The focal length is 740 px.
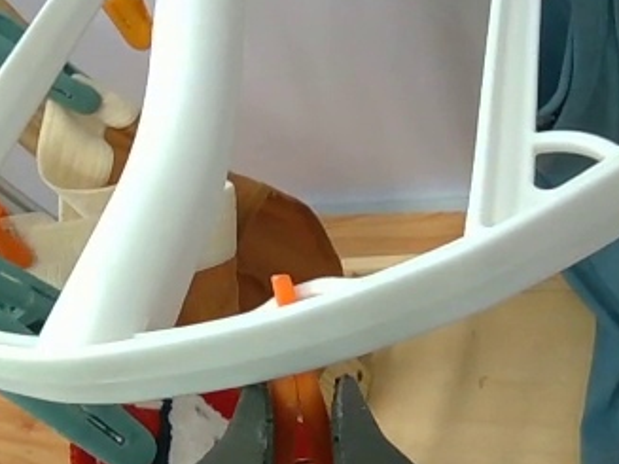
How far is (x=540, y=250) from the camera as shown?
116mm

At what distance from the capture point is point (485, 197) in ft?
0.397

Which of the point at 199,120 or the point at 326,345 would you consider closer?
the point at 326,345

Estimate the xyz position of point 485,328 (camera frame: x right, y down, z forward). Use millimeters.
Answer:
(154, 84, 634)

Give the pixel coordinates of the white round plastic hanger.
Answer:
(477,271)

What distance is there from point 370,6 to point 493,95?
452 millimetres

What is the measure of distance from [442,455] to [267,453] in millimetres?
521

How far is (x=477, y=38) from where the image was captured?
563mm

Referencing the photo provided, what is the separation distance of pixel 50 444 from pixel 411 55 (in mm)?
573

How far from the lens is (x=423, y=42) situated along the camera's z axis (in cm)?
58.2

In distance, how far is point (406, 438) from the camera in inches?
24.06

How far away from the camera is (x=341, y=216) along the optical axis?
0.798 m

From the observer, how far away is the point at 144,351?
0.395 ft

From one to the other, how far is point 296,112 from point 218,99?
1.803ft

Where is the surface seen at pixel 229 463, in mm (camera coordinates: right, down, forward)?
(-11, 31, 97)

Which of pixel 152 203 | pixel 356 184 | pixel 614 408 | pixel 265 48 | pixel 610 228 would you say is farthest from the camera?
pixel 356 184

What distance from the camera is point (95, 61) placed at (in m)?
0.741

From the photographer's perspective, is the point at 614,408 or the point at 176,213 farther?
the point at 614,408
